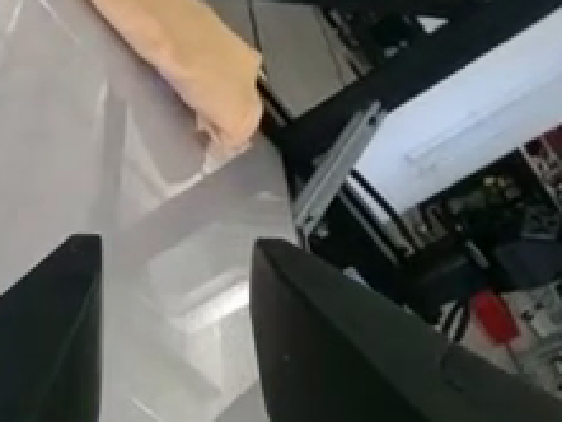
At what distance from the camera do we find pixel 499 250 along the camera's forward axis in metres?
1.178

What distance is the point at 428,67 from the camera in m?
1.002

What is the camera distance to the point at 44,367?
0.224 ft

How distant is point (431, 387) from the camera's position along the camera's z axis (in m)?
0.071

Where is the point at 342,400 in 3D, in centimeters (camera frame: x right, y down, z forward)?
(0.5, 1.7, 8.1)

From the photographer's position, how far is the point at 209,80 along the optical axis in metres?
0.744

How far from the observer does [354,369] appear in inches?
3.04

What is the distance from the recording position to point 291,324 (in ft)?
0.305

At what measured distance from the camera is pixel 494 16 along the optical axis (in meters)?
0.968

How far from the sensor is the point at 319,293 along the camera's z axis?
9.1 cm
